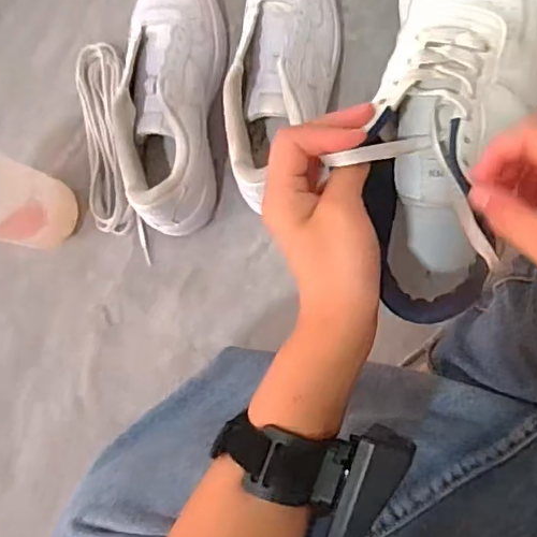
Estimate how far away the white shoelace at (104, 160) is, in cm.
61.8
